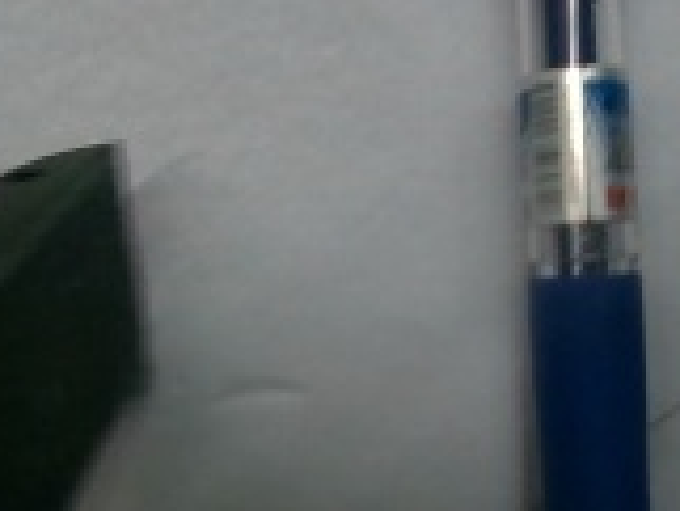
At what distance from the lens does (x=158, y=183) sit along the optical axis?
0.324ft

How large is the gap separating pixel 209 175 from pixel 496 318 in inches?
1.33

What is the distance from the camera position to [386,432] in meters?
0.095

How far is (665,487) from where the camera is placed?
0.304 ft

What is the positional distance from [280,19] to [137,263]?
0.098 feet

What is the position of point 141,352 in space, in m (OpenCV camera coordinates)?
(-0.020, 0.010, 0.095)

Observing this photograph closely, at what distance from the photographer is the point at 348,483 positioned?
95 millimetres

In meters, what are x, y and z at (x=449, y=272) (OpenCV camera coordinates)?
(0.012, 0.002, 0.096)

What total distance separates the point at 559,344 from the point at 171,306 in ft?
0.132

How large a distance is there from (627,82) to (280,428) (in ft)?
0.170

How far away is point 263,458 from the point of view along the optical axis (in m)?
0.096

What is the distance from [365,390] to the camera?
95mm

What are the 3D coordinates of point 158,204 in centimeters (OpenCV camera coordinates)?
(-1.9, -0.5, 9.8)

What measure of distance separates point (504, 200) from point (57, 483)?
0.168ft

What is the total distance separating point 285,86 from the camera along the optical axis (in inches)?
3.88

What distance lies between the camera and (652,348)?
0.307ft

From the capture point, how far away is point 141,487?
0.096 meters
